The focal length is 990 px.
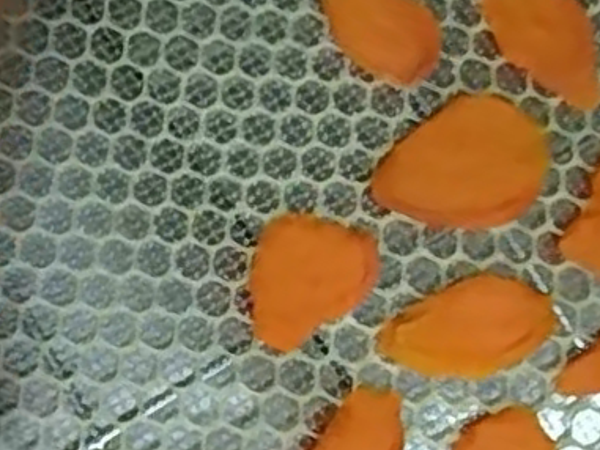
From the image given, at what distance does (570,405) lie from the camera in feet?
1.71

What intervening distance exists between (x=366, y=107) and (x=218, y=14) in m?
0.09

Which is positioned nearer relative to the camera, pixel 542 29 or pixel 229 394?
pixel 229 394

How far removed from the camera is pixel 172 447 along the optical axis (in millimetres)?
481

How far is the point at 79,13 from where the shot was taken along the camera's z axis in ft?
1.70

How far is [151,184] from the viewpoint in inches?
20.22

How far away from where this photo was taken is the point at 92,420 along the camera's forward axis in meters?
0.48

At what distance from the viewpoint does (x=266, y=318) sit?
0.50m

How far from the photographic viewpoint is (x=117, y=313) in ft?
1.61

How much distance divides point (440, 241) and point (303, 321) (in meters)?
0.08

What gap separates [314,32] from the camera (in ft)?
1.77

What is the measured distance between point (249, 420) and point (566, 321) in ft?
0.56

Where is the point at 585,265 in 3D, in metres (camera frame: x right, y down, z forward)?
(0.145, 0.021, 0.532)

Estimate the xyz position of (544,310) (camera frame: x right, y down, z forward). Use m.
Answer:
(0.123, 0.044, 0.523)

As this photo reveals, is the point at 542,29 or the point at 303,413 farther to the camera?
the point at 542,29

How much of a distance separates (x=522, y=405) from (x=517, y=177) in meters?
0.12

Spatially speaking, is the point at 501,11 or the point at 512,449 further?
the point at 501,11

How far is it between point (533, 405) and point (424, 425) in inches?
2.21

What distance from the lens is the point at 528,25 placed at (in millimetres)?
552

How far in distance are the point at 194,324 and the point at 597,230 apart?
8.37 inches

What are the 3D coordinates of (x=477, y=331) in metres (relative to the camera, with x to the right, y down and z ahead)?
(0.087, 0.053, 0.507)
